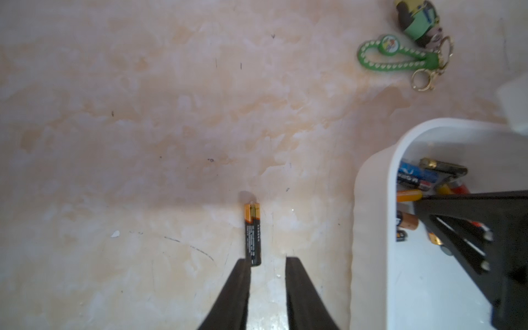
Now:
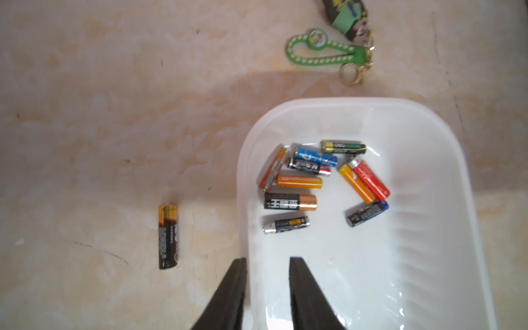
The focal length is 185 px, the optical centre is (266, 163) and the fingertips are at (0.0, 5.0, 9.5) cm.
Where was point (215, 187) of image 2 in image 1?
[292, 188]
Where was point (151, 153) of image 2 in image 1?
[233, 153]
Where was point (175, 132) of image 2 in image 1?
[254, 133]
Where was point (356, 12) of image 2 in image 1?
[431, 18]
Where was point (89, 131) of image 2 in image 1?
[176, 131]
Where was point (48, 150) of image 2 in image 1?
[139, 147]
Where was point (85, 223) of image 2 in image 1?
[173, 219]
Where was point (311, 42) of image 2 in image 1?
[384, 48]
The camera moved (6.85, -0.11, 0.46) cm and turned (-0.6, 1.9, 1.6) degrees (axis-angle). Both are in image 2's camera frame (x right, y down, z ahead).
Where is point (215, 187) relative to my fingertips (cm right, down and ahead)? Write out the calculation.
In image 1: (292, 188)
Lens distortion: small
Without the rotation = (292, 188) rotated by (0.6, -1.9, -1.6) degrees = (286, 185)
Parallax in x = 286 − 215 = 71 px
Pixels from centre = 286 − 266 = 20 px
Depth = (focal length × move right − pixels from centre × move ahead) / parallax = (185 × 6.85 − 20 × 0.46) / 71 = (1267.25 − 9.2) / 71 = 1258.05 / 71 = 17.7 cm
Right of the camera = (x − centre x) × depth / focal length = (215 − 266) × 17.7 / 185 = -4.9 cm
Down from the camera = (y − centre y) × depth / focal length = (187 − 163) × 17.7 / 185 = 2.3 cm
From the fingertips = (right, down, depth) − fingertips = (-4.9, 2.3, 17.7) − (0.0, 5.0, 9.5) = (-4.9, -2.7, 8.2) cm
Would the fingertips close on that exact spot? no
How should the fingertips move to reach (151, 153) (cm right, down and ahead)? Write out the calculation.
In image 1: (233, 153)
Lens distortion: small
Without the rotation = (233, 153) rotated by (0.6, -1.9, -1.6) degrees = (226, 152)
Parallax in x = 226 − 151 = 75 px
Pixels from centre = 226 − 266 = -40 px
Depth = (focal length × move right − pixels from centre × move ahead) / parallax = (185 × 6.85 − (-40) × 0.46) / 75 = (1267.25 − (-18.4)) / 75 = 1285.65 / 75 = 17.1 cm
Right of the camera = (x − centre x) × depth / focal length = (151 − 266) × 17.1 / 185 = -10.6 cm
Down from the camera = (y − centre y) × depth / focal length = (153 − 163) × 17.1 / 185 = -0.9 cm
From the fingertips = (right, down, depth) − fingertips = (-10.6, -0.9, 17.1) − (0.0, 5.0, 9.5) = (-10.6, -5.9, 7.6) cm
Would the fingertips close on that exact spot? no
